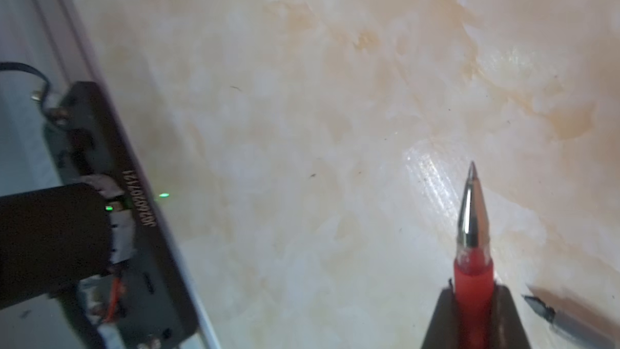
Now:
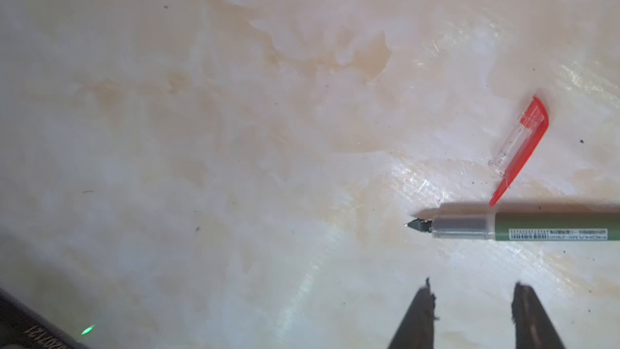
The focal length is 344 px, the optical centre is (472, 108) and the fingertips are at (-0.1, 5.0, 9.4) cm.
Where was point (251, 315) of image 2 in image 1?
[319, 281]
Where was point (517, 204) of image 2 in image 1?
out of view
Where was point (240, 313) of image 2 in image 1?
[310, 272]
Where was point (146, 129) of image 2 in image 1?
[317, 65]
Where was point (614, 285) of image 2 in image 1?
out of view
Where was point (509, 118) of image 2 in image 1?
out of view
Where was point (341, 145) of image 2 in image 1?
[492, 181]
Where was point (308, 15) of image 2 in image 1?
[525, 48]
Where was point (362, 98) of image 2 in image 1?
[538, 152]
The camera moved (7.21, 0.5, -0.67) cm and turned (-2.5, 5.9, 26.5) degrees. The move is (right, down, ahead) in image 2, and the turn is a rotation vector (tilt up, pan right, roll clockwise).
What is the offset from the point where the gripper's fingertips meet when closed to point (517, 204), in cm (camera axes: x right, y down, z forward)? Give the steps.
Same point in image 1: out of view, so can't triangulate
Depth by eye ~ 16.5 cm
Right of the camera ~ 2.2 cm
Down from the camera ~ 4.3 cm
From the fingertips = (right, down, depth) - fingertips = (2.2, 4.3, 16.5) - (-0.1, 5.0, 9.4) = (2.3, -0.7, 7.1) cm
Between the fingers? no
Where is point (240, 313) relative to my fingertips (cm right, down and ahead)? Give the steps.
Same point in image 1: (310, 272)
Lens distortion: small
Corrected for the turn = (310, 272) rotated by (2.5, -5.9, -26.5) degrees = (361, 324)
Shift in x = 361 - 240 = 121 px
Pixels from centre = 361 - 472 = -111 px
Depth = (focal length * move right - pixels from centre * move ahead) / shift = (344 * 7.21 - (-111) * (-0.67)) / 121 = (2480.24 - 74.37) / 121 = 2405.87 / 121 = 19.9 cm
Right of the camera ~ -13.5 cm
Down from the camera ~ 11.1 cm
From the fingertips = (right, down, depth) - fingertips = (-13.5, 11.1, 19.9) - (-0.1, 5.0, 9.4) = (-13.4, 6.1, 10.5) cm
Between the fingers? no
